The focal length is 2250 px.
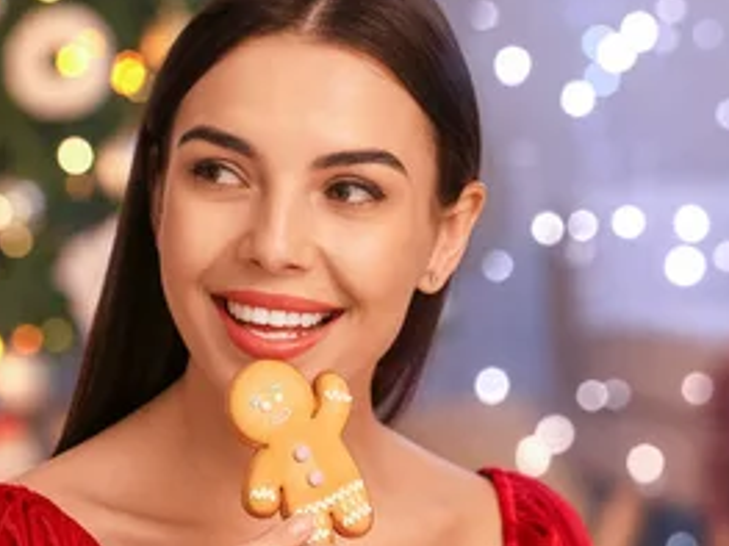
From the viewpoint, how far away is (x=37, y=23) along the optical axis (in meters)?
4.19

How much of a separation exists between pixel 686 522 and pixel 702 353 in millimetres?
355

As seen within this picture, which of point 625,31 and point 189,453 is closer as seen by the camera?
point 189,453

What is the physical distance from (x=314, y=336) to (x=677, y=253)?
3.26 meters

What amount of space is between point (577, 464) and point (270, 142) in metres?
3.39

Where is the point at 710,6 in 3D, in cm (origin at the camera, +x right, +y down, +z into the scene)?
(71, -55, 462)

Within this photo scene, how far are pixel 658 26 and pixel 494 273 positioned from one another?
66 cm

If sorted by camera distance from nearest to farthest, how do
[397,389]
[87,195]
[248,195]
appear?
[248,195], [397,389], [87,195]

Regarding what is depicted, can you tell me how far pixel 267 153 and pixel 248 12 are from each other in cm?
10

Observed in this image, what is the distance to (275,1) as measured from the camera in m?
1.39

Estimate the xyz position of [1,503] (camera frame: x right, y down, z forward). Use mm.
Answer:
(-218, 139, 1364)

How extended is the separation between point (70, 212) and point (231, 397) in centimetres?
304

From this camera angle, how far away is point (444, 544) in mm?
1554

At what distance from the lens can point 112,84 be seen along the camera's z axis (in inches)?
167

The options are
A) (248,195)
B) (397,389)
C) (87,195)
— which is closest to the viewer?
(248,195)

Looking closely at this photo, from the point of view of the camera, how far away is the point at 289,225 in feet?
4.37

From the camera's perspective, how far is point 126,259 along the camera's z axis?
1.50 m

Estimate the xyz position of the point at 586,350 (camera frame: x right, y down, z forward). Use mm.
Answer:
(458, 160, 4630)

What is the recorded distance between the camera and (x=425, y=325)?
62.4 inches

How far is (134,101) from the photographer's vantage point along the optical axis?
4259 millimetres

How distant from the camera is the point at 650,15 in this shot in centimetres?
466

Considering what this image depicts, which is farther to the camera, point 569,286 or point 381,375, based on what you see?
point 569,286

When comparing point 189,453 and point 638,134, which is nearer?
point 189,453
